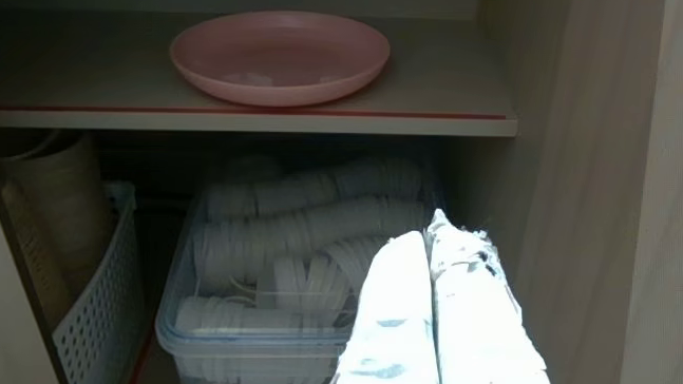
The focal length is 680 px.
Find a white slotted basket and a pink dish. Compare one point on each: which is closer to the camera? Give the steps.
White slotted basket: at (100, 329), depth ≈ 78.7 cm
Pink dish: at (260, 58), depth ≈ 66.0 cm
Comparison: 66.0 < 78.7
Answer: pink dish
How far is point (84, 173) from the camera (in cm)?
79.0
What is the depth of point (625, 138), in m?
0.362
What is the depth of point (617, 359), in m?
0.385
